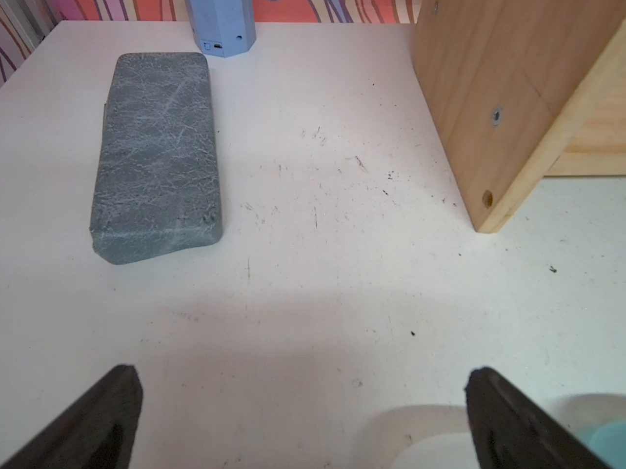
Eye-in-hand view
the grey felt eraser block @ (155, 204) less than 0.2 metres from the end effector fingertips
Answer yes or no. yes
